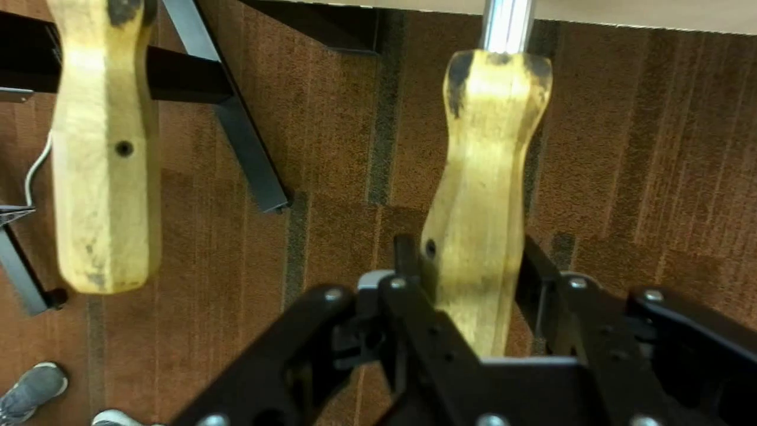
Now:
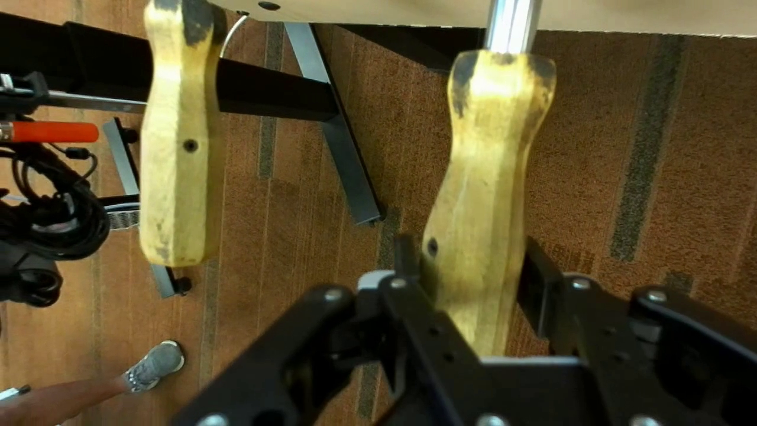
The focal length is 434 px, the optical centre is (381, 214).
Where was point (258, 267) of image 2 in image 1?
hidden
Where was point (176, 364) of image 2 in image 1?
[58, 387]
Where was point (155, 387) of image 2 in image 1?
[32, 417]
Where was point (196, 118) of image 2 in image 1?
[128, 114]
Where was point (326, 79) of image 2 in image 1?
[216, 57]
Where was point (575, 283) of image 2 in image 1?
on the gripper
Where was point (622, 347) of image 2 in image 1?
on the gripper
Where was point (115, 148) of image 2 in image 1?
out of view
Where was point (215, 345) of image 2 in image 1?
[106, 359]
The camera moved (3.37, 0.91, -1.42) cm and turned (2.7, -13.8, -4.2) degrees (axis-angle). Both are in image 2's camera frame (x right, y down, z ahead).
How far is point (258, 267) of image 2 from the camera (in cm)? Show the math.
In image 1: hidden, so can't triangulate
Depth by eye ≈ 132.6 cm
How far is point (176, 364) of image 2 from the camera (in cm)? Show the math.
In image 1: (58, 387)
Lens distortion: small
Corrected for the turn = (58, 387) rotated by (-2.7, 13.8, 4.2) degrees = (184, 368)
Parallax in x = 184 - 176 = 8 px, too small to triangulate
Depth by eye ≈ 155.1 cm
